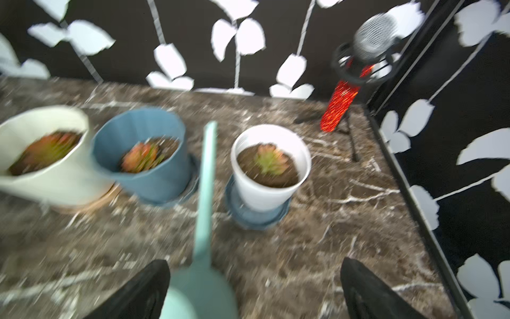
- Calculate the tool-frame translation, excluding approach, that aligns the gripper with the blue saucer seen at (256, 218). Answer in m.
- Right by 0.01 m, down by 0.16 m
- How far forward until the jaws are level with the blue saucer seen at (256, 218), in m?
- Roughly 0.21 m
